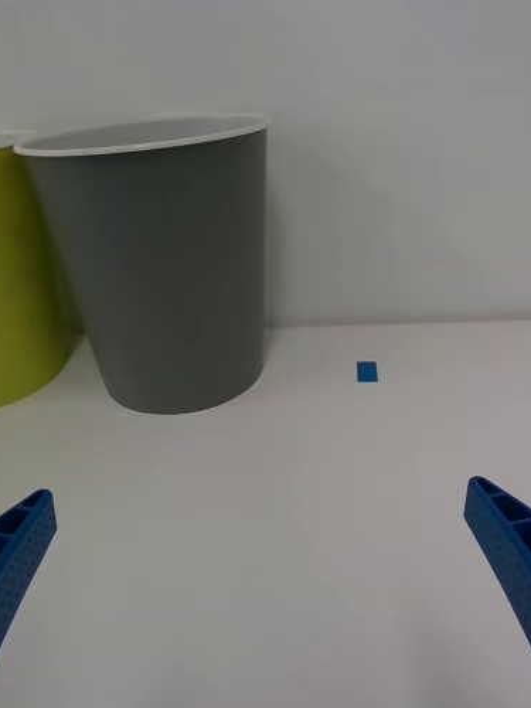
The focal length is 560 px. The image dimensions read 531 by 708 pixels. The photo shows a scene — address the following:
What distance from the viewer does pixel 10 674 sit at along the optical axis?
0.940 ft

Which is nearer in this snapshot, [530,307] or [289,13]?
[289,13]

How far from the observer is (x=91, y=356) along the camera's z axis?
1.962 ft

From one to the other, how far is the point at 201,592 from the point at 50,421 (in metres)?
0.242

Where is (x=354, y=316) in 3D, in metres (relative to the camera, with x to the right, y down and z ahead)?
(0.100, -0.042, 0.628)

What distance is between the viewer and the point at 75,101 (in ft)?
1.765

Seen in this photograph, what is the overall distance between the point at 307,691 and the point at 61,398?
35.3 cm

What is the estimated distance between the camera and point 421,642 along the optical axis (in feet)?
0.949

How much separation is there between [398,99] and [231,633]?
0.466 metres

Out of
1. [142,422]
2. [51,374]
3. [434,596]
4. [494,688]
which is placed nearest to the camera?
[494,688]

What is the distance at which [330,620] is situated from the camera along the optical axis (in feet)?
0.996

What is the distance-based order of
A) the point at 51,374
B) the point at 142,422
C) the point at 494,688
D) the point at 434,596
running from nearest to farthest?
the point at 494,688 < the point at 434,596 < the point at 142,422 < the point at 51,374

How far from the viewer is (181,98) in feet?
1.735

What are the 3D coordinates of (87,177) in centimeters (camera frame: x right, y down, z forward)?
(-12.1, -12.0, 37.4)

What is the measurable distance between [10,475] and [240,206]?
0.274m

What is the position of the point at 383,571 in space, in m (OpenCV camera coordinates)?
(0.069, 0.128, 0.330)

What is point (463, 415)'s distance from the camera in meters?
0.461

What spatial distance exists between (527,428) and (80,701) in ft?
1.179

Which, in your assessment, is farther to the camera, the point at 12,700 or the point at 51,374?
the point at 51,374

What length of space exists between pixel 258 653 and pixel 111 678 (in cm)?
7.6

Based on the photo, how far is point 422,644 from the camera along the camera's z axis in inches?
11.35

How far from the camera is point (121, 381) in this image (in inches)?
19.17
